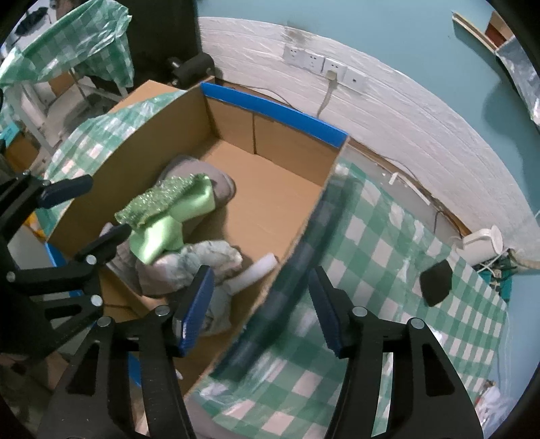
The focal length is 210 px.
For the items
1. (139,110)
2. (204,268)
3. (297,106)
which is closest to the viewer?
(204,268)

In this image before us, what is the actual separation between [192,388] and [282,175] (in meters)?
0.284

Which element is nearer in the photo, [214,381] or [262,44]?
[214,381]

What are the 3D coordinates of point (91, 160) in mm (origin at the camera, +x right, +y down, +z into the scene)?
(-371, -127, 330)

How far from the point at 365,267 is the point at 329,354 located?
12.4 centimetres

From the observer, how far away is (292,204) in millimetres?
287

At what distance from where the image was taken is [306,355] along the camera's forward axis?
0.209 meters

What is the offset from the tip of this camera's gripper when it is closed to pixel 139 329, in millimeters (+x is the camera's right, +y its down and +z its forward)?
(-50, 8, -65)

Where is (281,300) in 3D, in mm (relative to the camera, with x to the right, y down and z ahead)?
(24, 95, 229)

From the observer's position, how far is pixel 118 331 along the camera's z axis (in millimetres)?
60

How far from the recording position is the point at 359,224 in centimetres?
26.8

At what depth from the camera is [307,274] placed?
242 millimetres

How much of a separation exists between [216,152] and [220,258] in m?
0.195

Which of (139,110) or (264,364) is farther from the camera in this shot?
(139,110)

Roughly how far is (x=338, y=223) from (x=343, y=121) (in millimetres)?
682

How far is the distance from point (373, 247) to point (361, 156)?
0.672m

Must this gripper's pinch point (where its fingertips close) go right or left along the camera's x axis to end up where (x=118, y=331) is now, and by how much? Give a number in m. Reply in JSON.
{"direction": "left", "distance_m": 0.059}

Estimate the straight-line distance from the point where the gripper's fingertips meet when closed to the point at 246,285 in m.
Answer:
0.096

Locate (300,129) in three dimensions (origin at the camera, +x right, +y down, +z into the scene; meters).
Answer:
(0.046, -0.105, 0.227)

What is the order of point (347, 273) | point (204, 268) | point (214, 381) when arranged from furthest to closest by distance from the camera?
point (347, 273), point (214, 381), point (204, 268)

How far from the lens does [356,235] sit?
263 millimetres

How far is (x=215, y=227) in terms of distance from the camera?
0.896ft

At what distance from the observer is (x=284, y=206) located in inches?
11.25

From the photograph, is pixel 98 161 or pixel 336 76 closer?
pixel 98 161

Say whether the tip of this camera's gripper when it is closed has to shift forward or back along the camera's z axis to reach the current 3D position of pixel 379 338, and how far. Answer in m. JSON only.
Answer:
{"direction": "back", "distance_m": 0.073}

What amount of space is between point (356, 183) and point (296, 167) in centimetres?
9.3

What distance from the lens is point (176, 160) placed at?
11.53 inches
